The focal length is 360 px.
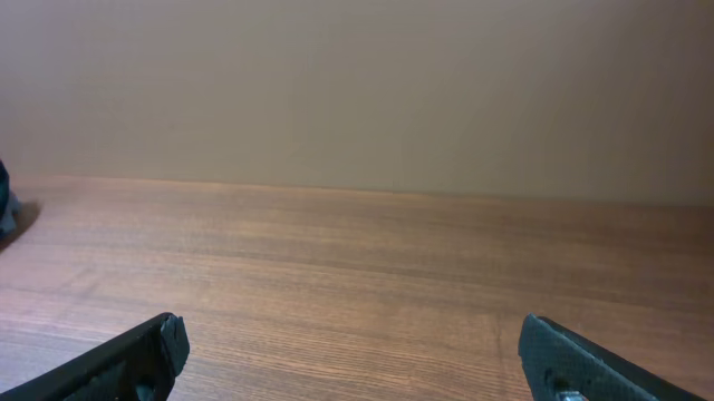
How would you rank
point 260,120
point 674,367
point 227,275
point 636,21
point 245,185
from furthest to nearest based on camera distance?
point 245,185, point 260,120, point 636,21, point 227,275, point 674,367

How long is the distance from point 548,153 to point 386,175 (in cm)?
25.4

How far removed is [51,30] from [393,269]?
69.3cm

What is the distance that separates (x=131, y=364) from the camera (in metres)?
0.073

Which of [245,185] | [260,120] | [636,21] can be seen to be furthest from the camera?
[245,185]

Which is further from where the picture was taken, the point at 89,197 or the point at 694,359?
the point at 89,197

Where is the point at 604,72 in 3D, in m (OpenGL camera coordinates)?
(0.344, 0.174, -0.492)

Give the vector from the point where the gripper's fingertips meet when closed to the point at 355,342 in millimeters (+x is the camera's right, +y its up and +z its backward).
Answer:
(2, -97, -238)

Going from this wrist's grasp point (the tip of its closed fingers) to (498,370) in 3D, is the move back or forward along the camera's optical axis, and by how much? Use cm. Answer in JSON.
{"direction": "forward", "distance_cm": 20.7}

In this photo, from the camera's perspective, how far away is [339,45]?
537 mm

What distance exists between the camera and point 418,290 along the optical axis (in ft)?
1.298

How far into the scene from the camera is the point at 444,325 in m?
0.348

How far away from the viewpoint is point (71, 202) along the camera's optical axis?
24.62 inches

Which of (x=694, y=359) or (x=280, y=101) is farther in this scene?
(x=280, y=101)

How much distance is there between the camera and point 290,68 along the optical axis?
56.6cm

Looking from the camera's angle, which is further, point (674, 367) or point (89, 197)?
point (89, 197)

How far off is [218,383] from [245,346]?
40mm

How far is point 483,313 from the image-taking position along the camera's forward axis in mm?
362

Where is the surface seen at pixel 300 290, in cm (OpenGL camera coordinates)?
(-5.9, -10.1, -40.0)

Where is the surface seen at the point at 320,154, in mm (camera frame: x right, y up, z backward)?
(-57, 78, -624)

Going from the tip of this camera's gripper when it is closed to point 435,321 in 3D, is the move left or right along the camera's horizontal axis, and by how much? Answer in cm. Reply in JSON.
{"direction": "right", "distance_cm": 8.1}

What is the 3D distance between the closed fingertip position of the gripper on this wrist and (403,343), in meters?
0.259

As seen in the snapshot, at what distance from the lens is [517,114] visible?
537 mm

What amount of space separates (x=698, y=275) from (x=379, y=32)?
49.5 centimetres

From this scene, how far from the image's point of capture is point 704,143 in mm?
510

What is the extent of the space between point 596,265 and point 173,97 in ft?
2.241

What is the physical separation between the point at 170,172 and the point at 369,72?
431 mm
